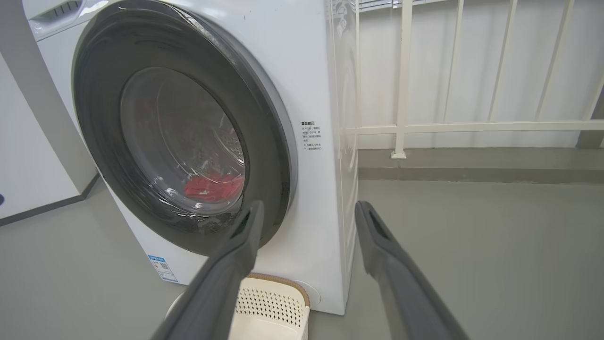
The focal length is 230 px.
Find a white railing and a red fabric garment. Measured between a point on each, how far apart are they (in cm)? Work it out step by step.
White railing: pixel (485, 125), depth ~ 100.2 cm
Red fabric garment: pixel (213, 188), depth ~ 53.8 cm
Offset in the image plane ~ 105.3 cm
Depth offset = 100.2 - 53.8 = 46.4 cm
Total distance = sqrt(offset in the image plane**2 + depth offset**2) = sqrt(105.3**2 + 46.4**2) = 115.1 cm
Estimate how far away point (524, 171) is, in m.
0.910
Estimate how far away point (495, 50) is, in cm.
89.0
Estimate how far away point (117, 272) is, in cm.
80.6
